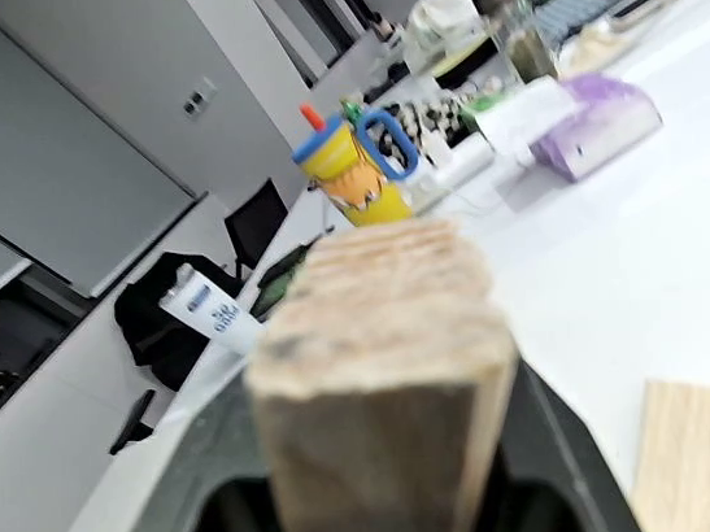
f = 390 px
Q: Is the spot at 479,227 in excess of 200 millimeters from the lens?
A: Yes
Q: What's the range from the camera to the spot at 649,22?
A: 557 millimeters
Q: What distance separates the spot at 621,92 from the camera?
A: 393 millimeters
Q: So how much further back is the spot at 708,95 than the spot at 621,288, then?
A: 89 millimeters
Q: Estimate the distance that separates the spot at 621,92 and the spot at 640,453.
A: 353 millimeters
